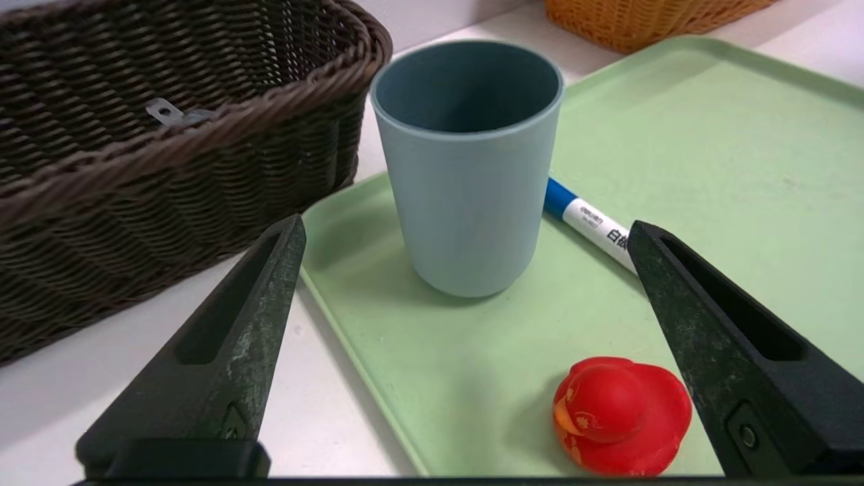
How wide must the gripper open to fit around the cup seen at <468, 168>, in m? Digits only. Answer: 0.07
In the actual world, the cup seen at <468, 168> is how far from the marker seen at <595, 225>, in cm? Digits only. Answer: 11
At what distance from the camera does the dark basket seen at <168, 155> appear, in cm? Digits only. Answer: 17
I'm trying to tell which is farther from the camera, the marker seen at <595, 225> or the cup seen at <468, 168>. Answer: marker
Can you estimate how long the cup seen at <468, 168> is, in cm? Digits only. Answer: 12
